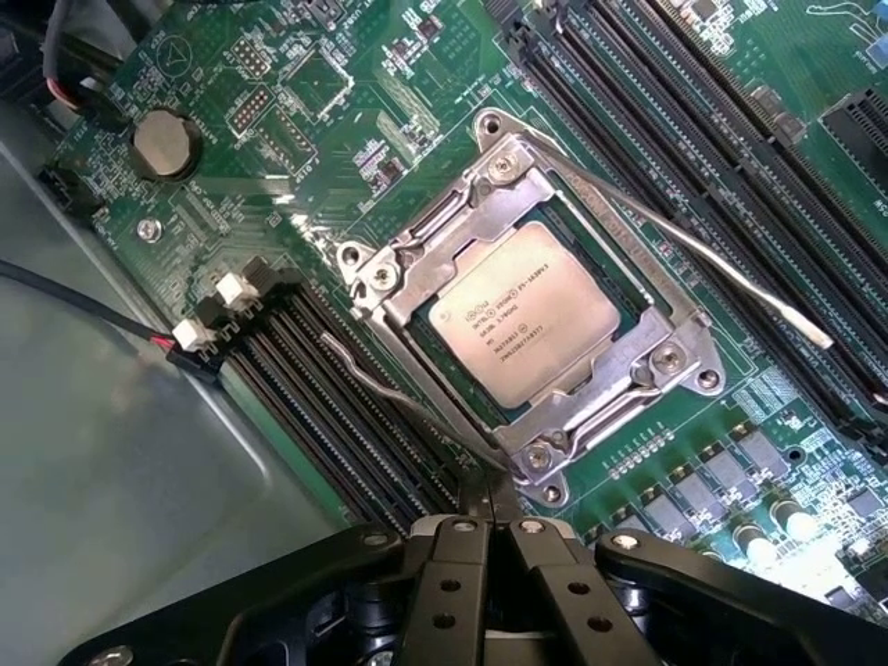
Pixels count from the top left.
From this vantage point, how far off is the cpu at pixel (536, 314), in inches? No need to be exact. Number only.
6

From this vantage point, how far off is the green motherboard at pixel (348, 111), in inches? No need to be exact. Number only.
6

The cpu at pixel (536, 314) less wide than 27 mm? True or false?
False.

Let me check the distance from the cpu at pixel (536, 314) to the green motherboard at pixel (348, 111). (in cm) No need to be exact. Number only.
8

